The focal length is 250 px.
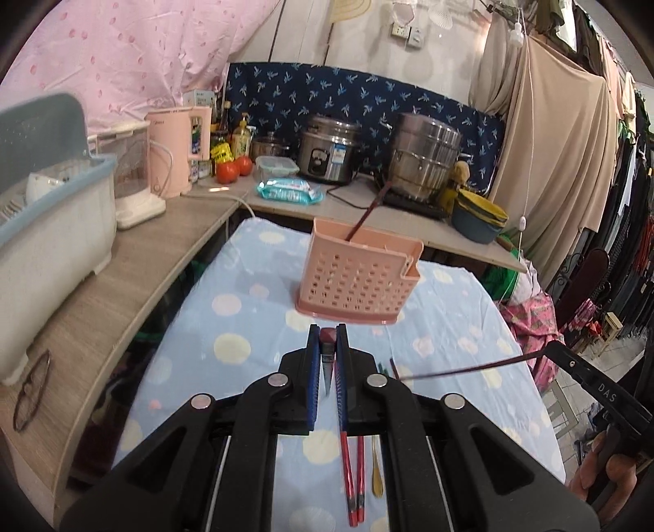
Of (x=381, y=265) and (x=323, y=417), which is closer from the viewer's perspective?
(x=323, y=417)

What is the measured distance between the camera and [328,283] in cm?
38.0

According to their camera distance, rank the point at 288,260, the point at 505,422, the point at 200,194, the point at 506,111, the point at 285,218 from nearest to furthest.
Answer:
the point at 505,422 < the point at 288,260 < the point at 200,194 < the point at 285,218 < the point at 506,111

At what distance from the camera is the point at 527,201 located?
1027 mm

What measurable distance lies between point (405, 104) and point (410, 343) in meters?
1.103

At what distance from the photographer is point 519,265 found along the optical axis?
2.609 feet

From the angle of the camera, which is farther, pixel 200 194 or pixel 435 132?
pixel 435 132

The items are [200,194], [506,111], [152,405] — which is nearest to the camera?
[152,405]

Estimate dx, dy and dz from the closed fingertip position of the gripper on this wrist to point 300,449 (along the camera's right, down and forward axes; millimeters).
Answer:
(-31, 177, 102)

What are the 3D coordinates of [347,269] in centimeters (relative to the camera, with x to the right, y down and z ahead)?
(2.8, 0.6, 36.7)

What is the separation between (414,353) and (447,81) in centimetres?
138.5

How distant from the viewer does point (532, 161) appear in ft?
2.840

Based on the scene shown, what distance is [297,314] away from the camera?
40.4 centimetres

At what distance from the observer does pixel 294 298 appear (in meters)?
0.432

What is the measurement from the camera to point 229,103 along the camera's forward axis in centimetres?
88.5

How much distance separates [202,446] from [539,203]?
63.41 inches

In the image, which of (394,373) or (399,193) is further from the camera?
(399,193)

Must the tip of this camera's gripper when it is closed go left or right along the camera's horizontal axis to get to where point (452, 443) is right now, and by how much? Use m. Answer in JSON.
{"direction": "right", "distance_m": 0.031}

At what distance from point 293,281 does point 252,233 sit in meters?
0.192

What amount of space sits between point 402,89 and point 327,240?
106.8 centimetres

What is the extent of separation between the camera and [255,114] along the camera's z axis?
3.541 ft

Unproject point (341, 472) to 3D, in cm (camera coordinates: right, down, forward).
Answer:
(1.5, 23.7, 21.5)

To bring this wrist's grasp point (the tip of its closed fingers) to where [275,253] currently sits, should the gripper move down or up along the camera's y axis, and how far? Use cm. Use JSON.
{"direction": "up", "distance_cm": 5.9}

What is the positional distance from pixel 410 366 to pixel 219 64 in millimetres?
1319

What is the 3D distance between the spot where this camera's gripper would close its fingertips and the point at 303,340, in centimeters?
25.0

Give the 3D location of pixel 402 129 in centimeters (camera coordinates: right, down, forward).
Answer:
(27.7, -50.5, 80.8)

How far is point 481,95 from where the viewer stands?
36.99 inches
